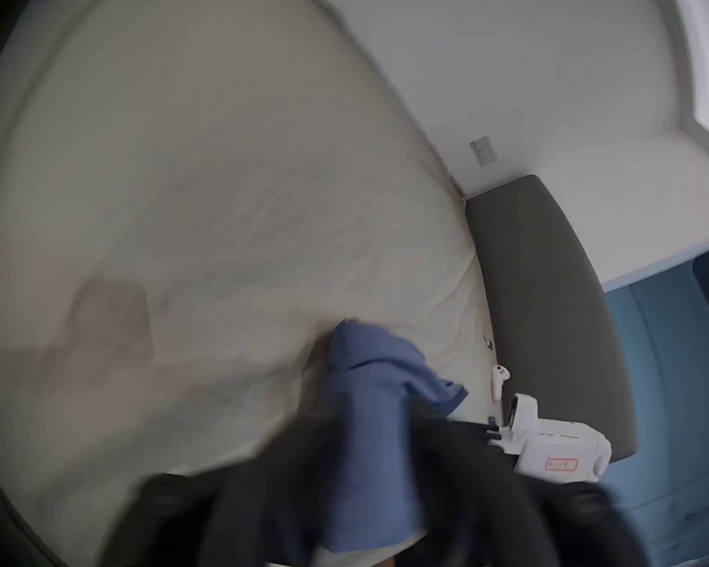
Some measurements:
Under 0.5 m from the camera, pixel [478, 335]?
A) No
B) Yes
A)

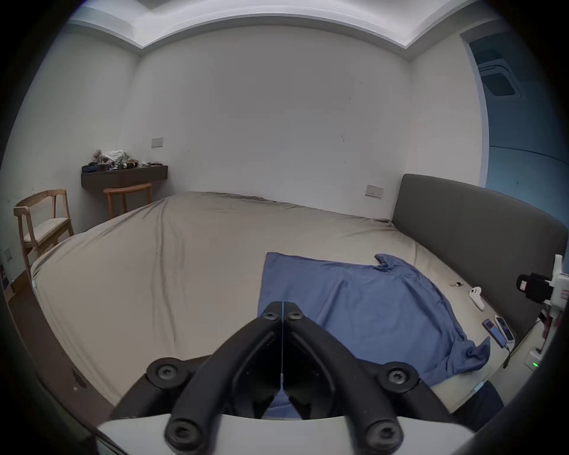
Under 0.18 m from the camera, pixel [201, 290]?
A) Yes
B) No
B)

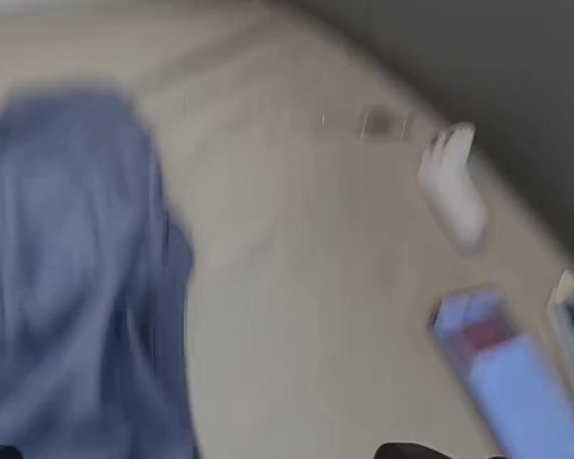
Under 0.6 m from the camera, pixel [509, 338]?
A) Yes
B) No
A)

